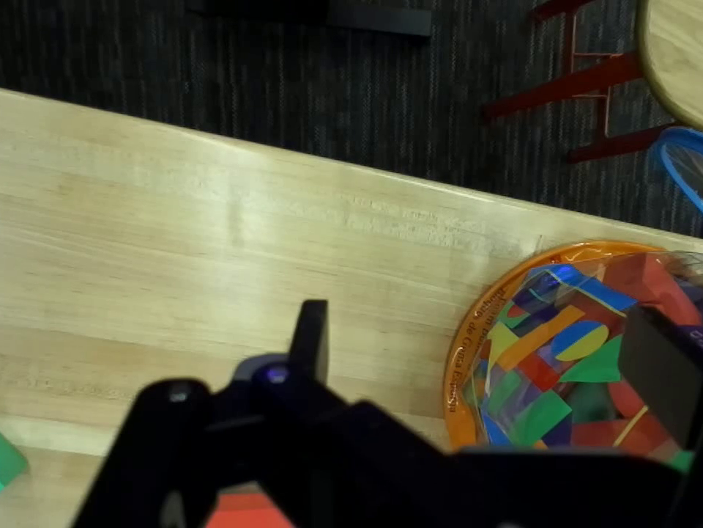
For this image, determine the depth of the point at 286,58. Answer in meters.
1.219
distance camera the point at 574,250
Answer in meters.
0.435
Depth reading at the point at 397,32 in meters?
1.178
